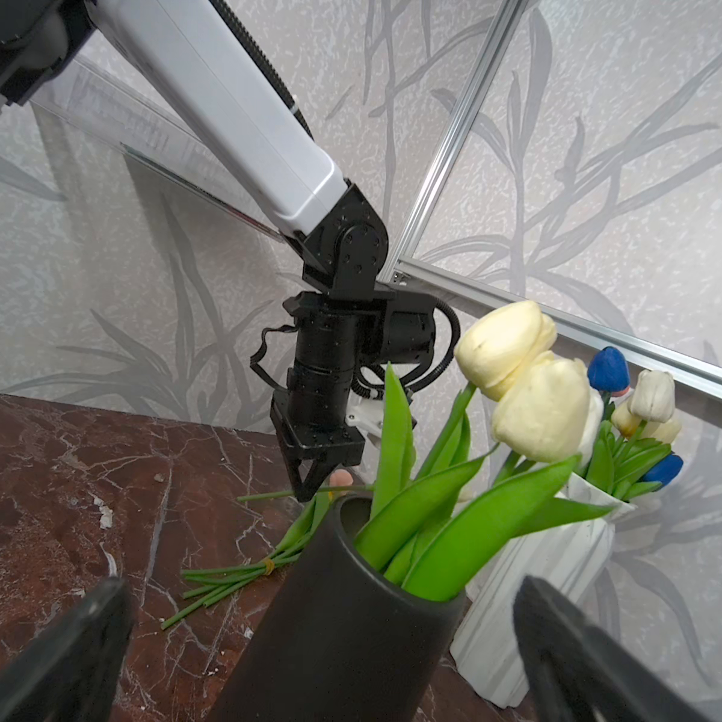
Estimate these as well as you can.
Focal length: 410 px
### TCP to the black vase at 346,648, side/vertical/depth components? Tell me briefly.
Should be 1.4 centimetres right, 8.7 centimetres down and 3.9 centimetres forward.

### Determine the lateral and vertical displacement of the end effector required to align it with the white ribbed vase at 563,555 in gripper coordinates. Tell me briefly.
Move 24.5 centimetres right and 24.8 centimetres down.

